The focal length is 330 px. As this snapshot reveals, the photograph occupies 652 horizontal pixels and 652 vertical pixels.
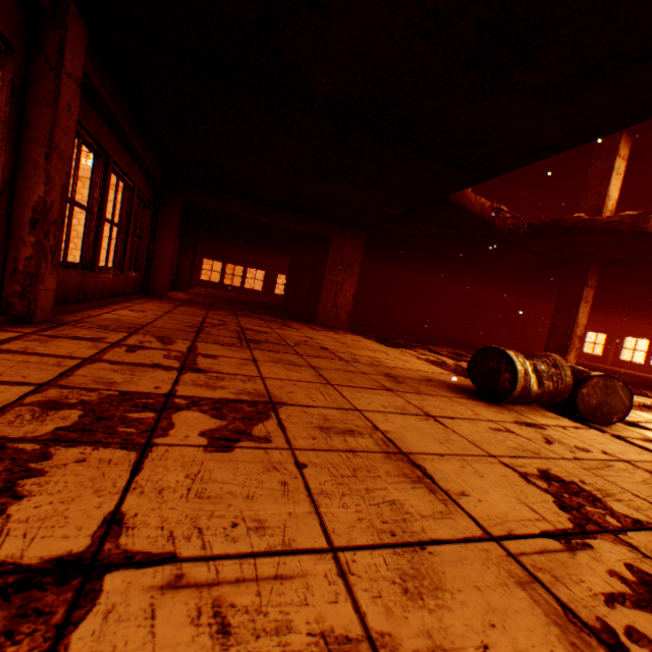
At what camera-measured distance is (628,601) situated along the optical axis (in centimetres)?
89

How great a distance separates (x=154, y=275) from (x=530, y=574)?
8094mm

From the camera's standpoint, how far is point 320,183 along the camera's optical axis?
573 centimetres

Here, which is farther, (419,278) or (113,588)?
(419,278)

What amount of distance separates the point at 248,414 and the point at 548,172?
38.9 feet

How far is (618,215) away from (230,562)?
24.4 ft

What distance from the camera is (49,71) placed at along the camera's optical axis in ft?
8.38

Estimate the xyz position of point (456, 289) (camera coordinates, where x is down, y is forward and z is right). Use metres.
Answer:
(-1.76, 15.87, 6.37)

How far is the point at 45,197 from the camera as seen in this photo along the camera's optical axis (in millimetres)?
2646

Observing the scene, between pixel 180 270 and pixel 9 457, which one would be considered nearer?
pixel 9 457

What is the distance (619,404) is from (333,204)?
5.57 m

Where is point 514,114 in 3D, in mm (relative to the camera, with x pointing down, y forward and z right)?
(-1944, 2998, 1738)

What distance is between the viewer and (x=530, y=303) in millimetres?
17375

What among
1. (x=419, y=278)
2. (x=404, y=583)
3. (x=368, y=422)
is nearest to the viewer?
(x=404, y=583)

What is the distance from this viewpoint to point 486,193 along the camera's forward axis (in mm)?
12000

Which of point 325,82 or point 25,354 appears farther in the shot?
point 325,82

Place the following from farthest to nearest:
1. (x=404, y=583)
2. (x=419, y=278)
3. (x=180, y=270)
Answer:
(x=419, y=278) > (x=180, y=270) > (x=404, y=583)

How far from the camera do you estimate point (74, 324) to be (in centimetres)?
303

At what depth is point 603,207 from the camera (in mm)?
7559

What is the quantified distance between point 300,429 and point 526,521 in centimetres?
98

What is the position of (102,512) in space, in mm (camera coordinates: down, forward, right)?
(485, 846, -580)

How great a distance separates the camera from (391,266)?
14070mm

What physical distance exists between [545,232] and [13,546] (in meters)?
7.87
